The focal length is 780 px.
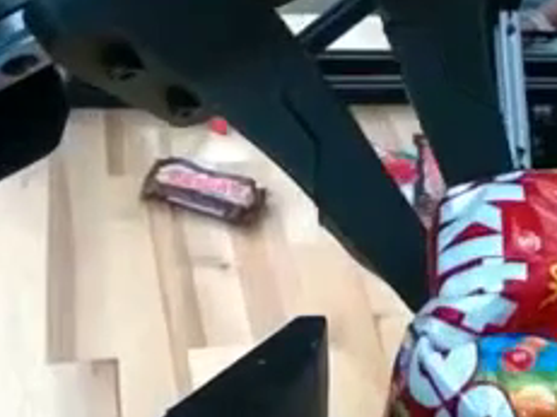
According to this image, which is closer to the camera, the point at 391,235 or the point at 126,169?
the point at 391,235

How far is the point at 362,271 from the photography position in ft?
1.96

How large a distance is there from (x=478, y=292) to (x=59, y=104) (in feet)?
0.34

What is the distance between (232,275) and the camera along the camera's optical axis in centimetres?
58.4

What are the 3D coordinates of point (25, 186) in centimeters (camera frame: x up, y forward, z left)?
(1.7, 63.7, 19.2)

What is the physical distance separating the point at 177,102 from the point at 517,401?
0.259 ft

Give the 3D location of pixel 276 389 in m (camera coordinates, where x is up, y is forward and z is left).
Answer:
(-0.019, 0.081, 0.000)

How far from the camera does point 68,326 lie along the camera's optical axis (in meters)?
0.54

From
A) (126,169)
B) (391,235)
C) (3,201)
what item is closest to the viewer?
(391,235)

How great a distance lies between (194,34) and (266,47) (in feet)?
0.03

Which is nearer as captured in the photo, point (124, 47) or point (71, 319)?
point (124, 47)

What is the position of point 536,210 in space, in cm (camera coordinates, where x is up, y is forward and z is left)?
(0.0, 10.1, -3.5)

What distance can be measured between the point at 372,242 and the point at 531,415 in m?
0.04

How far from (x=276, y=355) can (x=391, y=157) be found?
0.61 metres

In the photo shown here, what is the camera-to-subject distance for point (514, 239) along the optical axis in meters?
0.10

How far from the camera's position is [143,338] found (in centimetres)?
53.3

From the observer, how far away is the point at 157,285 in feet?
1.87

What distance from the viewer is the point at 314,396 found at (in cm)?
8.9

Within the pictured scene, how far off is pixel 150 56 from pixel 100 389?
421mm

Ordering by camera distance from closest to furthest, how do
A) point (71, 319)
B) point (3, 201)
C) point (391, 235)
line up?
1. point (391, 235)
2. point (71, 319)
3. point (3, 201)

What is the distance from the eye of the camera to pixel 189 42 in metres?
0.11

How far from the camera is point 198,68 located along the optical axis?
11.3 centimetres
